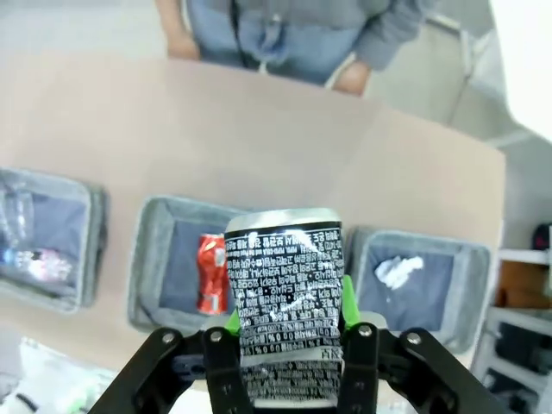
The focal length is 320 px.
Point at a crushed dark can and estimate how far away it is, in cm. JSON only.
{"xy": [285, 254], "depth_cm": 10.5}
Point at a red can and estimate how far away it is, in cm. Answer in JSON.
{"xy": [211, 254], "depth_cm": 48.1}
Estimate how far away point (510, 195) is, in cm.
164.1
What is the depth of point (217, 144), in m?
0.535
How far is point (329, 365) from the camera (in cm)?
10.4
